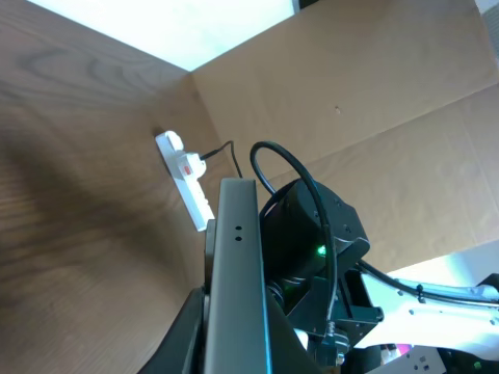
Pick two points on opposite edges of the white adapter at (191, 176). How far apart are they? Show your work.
Real size: about 6.0 cm
Edge pixels: (176, 184), (204, 171)
Apparent size = sqrt((204 - 176)^2 + (184 - 171)^2) = 31 px
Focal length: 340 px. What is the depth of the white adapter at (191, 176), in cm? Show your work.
Distance = focal length * real size / apparent size = 340 * 6.0 / 31 = 65.8 cm
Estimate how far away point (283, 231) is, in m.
0.215
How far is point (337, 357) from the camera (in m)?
0.260
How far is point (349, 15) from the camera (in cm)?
92.8
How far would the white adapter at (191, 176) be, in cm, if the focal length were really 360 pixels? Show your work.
Distance = focal length * real size / apparent size = 360 * 6.0 / 31 = 69.7 cm
